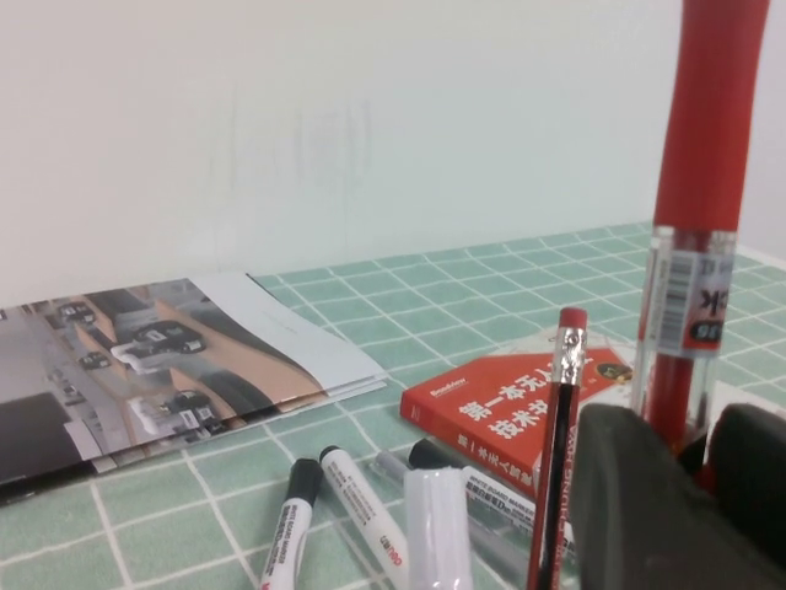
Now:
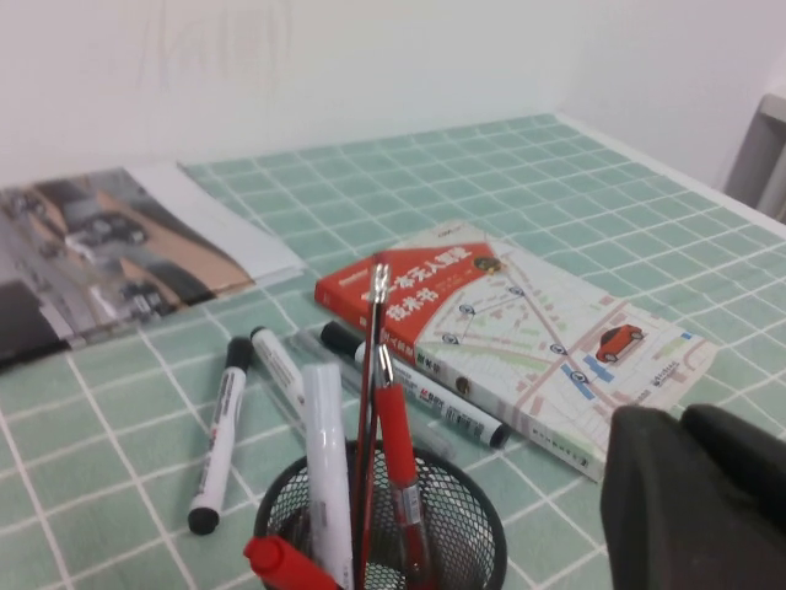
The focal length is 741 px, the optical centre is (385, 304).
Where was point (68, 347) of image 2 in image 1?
[93, 471]
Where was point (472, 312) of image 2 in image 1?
hidden
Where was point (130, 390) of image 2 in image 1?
[163, 528]
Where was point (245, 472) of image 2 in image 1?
out of view
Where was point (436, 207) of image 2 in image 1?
[540, 312]
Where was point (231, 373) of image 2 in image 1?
[293, 505]
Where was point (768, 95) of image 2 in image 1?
out of view
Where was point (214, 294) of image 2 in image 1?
[277, 408]
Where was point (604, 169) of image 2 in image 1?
[734, 272]
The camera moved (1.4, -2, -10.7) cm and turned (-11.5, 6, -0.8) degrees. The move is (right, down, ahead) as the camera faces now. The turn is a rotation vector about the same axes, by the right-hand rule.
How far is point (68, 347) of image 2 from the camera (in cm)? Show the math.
Same point in image 1: (93, 471)
Lens distortion: small
Without the rotation = (93, 471) rotated by (11.5, -6, 0.8) degrees = (6, 319)
Shift in x = 6 - 68 = -62 px
Pixels from centre = 6 - 385 = -379 px
Depth = (focal length * move right - pixels from centre * move ahead) / shift = (741 * 1.4 - (-379) * (-10.7)) / (-62) = (1037.4 - 4055.3) / (-62) = -3017.9 / (-62) = 48.7 cm
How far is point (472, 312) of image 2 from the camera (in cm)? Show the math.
Same point in image 1: hidden, so can't triangulate
Estimated depth: about 54.2 cm
